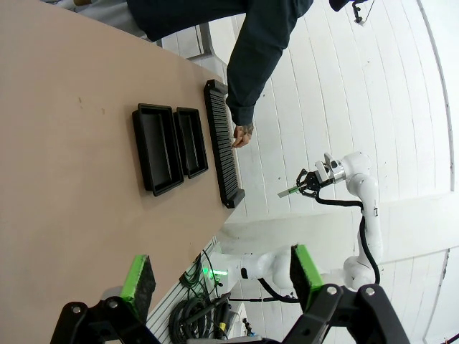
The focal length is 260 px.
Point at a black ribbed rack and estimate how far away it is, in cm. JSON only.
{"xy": [232, 195], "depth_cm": 100.8}
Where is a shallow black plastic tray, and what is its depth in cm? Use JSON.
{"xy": [153, 120], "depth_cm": 57.4}
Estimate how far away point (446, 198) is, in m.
1.632
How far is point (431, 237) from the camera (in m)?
1.713
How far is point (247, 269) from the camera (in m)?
1.054
